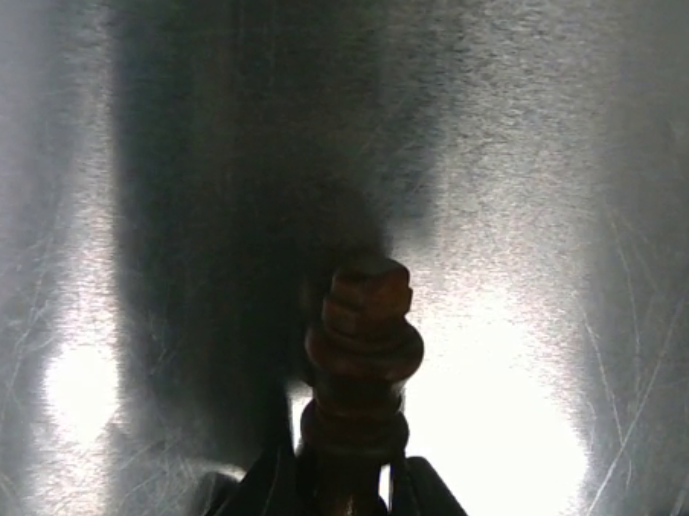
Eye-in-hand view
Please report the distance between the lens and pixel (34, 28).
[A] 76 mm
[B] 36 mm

[A]

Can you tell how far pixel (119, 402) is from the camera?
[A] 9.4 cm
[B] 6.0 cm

[A]

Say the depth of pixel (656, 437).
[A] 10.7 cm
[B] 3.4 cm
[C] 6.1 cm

[A]

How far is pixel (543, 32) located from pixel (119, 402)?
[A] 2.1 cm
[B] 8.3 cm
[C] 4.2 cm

[B]

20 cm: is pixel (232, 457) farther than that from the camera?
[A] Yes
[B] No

[B]

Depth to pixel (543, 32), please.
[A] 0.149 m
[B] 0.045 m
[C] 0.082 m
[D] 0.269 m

[C]

